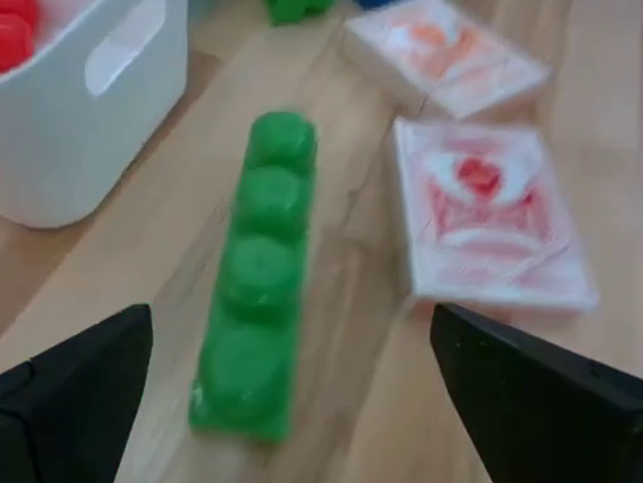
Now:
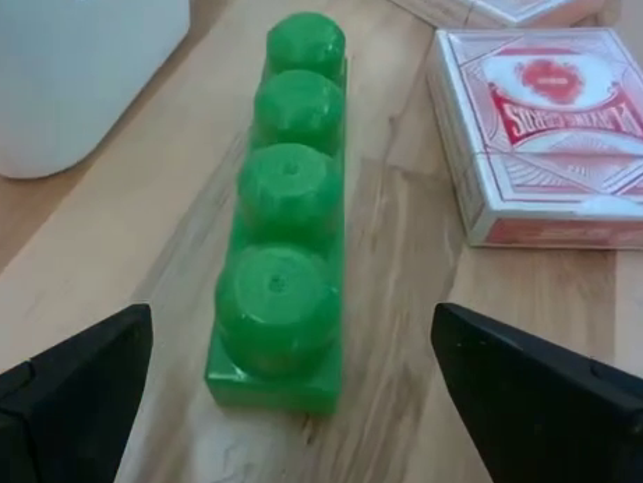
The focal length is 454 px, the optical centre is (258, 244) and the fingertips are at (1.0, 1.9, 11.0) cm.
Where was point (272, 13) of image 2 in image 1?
[261, 76]
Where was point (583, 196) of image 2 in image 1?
[487, 284]
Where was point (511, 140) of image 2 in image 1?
[440, 230]
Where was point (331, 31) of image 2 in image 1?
[302, 131]
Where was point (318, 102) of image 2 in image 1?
[287, 198]
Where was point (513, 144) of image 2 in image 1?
[441, 234]
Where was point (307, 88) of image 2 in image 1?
[280, 185]
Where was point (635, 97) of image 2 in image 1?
[540, 199]
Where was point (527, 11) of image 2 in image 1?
[469, 109]
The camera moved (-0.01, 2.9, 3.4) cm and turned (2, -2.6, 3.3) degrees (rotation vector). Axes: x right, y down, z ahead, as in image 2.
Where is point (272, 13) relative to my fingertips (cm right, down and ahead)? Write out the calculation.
Same point in image 1: (261, 76)
Lens distortion: small
With the camera's turn undone = (261, 76) rotated by (-2, 2.6, -3.3) degrees = (272, 93)
Shift in y = 93 − 13 = 80 px
Pixels from centre = 93 − 244 = -151 px
Depth = (focal length × move down − pixels from centre × move ahead) / shift = (454 × 2.9 − (-151) × 3.4) / 80 = (1316.6 − (-513.4)) / 80 = 1830 / 80 = 22.9 cm
Right of the camera = (x − centre x) × depth / focal length = (272 − 258) × 22.9 / 454 = 0.7 cm
Down from the camera = (y − centre y) × depth / focal length = (13 − 244) × 22.9 / 454 = -11.7 cm
From the fingertips = (right, down, depth) − fingertips = (0.7, -11.7, 22.9) − (1.0, 1.9, 11.0) = (-0.3, -13.6, 11.9) cm
If I closed now, would that point be between the fingertips? no
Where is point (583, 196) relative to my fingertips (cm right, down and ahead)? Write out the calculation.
Same point in image 1: (487, 284)
Lens distortion: small
With the camera's turn undone = (487, 284) rotated by (-2, 2.6, -3.3) degrees = (517, 287)
Shift in y = 287 − 196 = 91 px
Pixels from centre = 287 − 244 = 43 px
Depth = (focal length × move down − pixels from centre × move ahead) / shift = (454 × 2.9 − 43 × 3.4) / 91 = (1316.6 − 146.2) / 91 = 1170.4 / 91 = 12.9 cm
Right of the camera ≈ 9.4 cm
Down from the camera ≈ -1.4 cm
From the fingertips = (right, down, depth) − fingertips = (9.4, -1.4, 12.9) − (1.0, 1.9, 11.0) = (8.4, -3.3, 1.9) cm
If I closed now, would that point be between the fingertips? no
